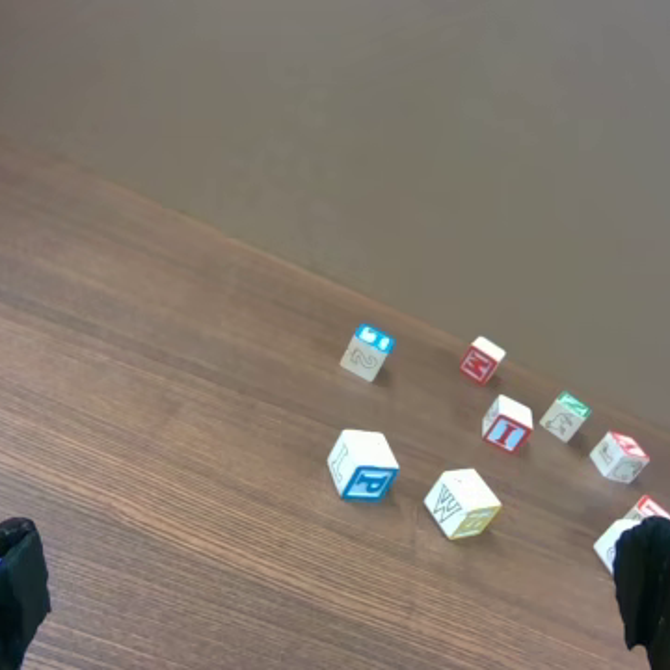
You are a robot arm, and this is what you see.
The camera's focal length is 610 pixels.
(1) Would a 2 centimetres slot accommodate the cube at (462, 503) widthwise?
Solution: nope
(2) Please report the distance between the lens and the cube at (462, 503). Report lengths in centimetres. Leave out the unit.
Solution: 36.6
